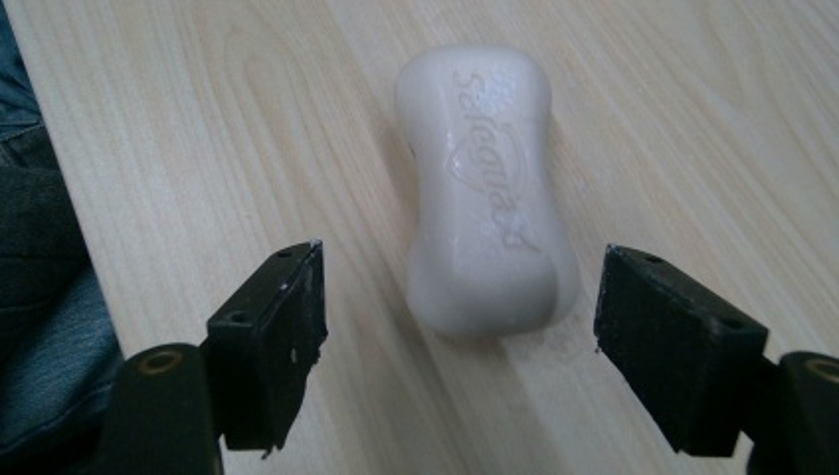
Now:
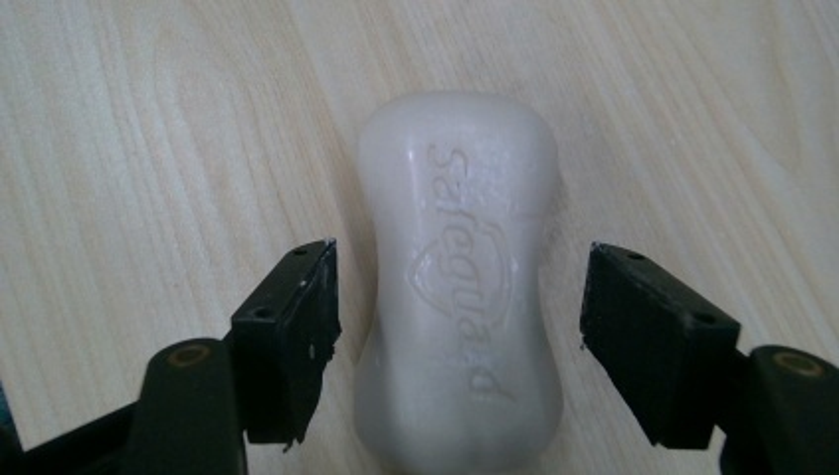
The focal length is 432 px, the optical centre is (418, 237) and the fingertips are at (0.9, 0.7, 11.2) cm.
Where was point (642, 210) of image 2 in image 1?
[623, 142]
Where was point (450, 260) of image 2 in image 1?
[478, 151]
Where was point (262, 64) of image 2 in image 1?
[309, 47]
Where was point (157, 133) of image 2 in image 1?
[230, 105]
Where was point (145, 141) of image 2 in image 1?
[221, 113]
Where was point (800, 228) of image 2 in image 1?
[754, 150]
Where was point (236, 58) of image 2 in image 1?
[289, 44]
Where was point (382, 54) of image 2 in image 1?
[403, 36]
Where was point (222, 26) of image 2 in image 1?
[277, 23]
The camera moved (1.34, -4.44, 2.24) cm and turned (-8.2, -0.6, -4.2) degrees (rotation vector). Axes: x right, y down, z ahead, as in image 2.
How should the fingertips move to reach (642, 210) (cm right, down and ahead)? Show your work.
Match in image 1: (623, 142)
Lens distortion: small
Without the rotation = (623, 142) rotated by (8.2, 0.6, 4.2) degrees = (646, 90)
Parallax in y = 90 - 210 = -120 px
Pixels from centre = 90 - 237 = -147 px
Depth = (focal length * move down - pixels from centre * move ahead) / parallax = (432 * (-4.44) - (-147) * 2.24) / (-120) = (-1918.08 - (-329.28)) / (-120) = -1588.8 / (-120) = 13.2 cm
Right of the camera = (x - centre x) * depth / focal length = (642 - 418) * 13.2 / 432 = 6.8 cm
Down from the camera = (y - centre y) * depth / focal length = (210 - 237) * 13.2 / 432 = -0.8 cm
From the fingertips = (right, down, depth) - fingertips = (6.8, -0.8, 13.2) - (0.9, 0.7, 11.2) = (5.9, -1.5, 2.0) cm
Between the fingers? no
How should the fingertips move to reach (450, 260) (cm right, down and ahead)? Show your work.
Match in image 1: (478, 151)
Lens distortion: small
Without the rotation = (478, 151) rotated by (8.2, 0.6, 4.2) degrees = (494, 89)
Parallax in y = 89 - 260 = -171 px
Pixels from centre = 89 - 237 = -148 px
Depth = (focal length * move down - pixels from centre * move ahead) / parallax = (432 * (-4.44) - (-148) * 2.24) / (-171) = (-1918.08 - (-331.52)) / (-171) = -1586.56 / (-171) = 9.3 cm
Right of the camera = (x - centre x) * depth / focal length = (450 - 418) * 9.3 / 432 = 0.7 cm
Down from the camera = (y - centre y) * depth / focal length = (260 - 237) * 9.3 / 432 = 0.5 cm
From the fingertips = (right, down, depth) - fingertips = (0.7, 0.5, 9.3) - (0.9, 0.7, 11.2) = (-0.2, -0.2, -1.9) cm
Between the fingers? yes
